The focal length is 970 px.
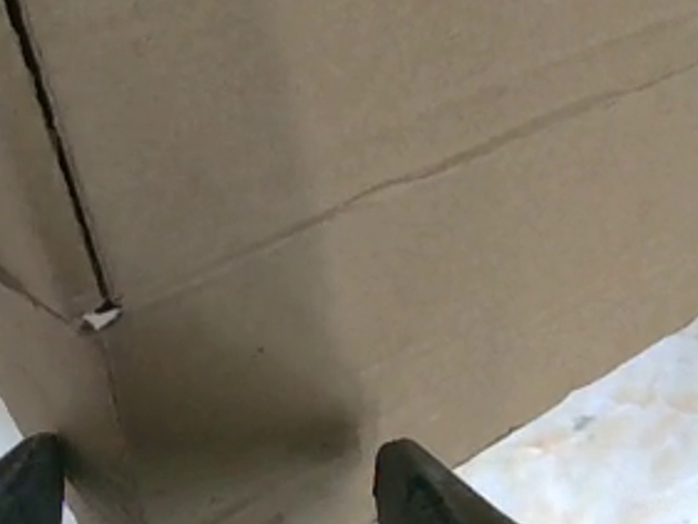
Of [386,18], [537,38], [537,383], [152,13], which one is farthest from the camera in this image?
[537,383]

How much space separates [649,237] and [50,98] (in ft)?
0.432

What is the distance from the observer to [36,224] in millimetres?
121

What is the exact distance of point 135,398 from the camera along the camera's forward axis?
0.131 meters

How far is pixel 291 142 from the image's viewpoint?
0.441 ft

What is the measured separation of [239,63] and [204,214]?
0.065 ft

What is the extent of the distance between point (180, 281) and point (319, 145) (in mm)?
28

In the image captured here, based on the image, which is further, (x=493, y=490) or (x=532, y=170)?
(x=493, y=490)

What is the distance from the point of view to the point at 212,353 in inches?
5.35

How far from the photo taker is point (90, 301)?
0.409 feet

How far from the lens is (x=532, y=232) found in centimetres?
17.7

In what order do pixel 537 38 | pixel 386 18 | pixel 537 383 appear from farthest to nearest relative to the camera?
pixel 537 383, pixel 537 38, pixel 386 18

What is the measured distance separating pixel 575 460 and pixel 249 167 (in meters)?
0.207

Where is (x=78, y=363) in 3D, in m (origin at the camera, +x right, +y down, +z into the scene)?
(-0.038, 0.014, 0.133)

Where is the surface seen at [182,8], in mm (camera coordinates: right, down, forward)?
(-21, -31, 119)

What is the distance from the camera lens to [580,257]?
189mm

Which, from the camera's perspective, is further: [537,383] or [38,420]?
[537,383]

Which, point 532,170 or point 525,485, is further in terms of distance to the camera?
point 525,485

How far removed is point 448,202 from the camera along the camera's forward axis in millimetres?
159

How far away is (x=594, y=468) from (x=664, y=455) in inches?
1.23

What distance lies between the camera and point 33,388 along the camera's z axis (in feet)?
0.515

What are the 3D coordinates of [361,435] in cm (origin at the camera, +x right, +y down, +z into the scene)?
(0.2, 2.9, 16.3)
